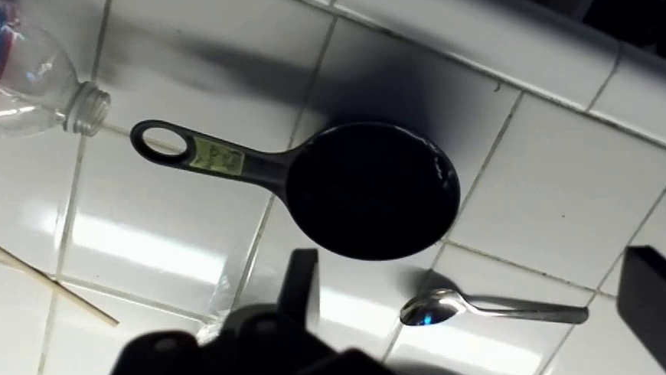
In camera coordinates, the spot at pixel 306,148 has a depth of 0.292 m.
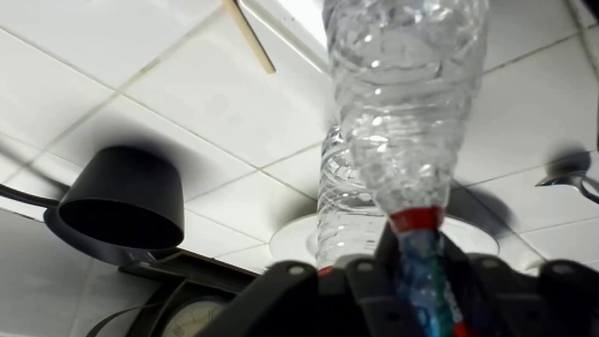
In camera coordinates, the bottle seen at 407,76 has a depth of 0.140 m.
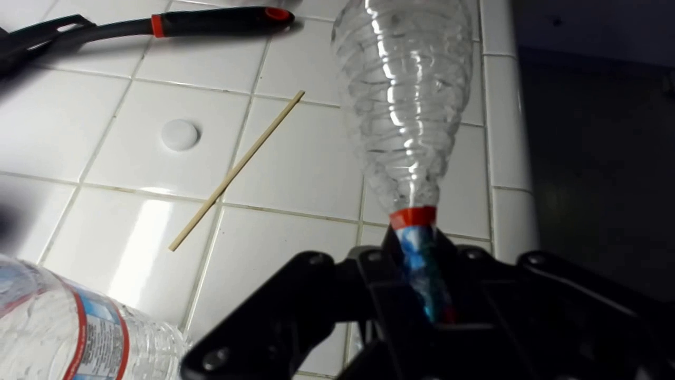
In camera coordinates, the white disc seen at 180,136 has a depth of 0.343 m.
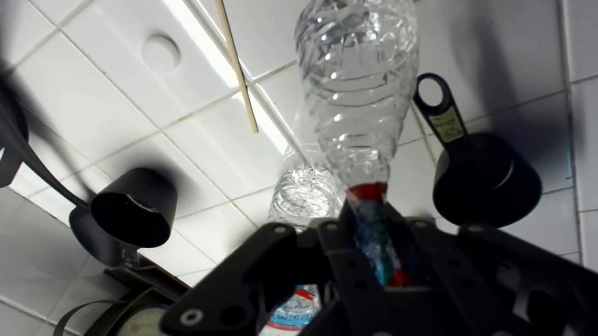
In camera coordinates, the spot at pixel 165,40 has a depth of 0.272 m.
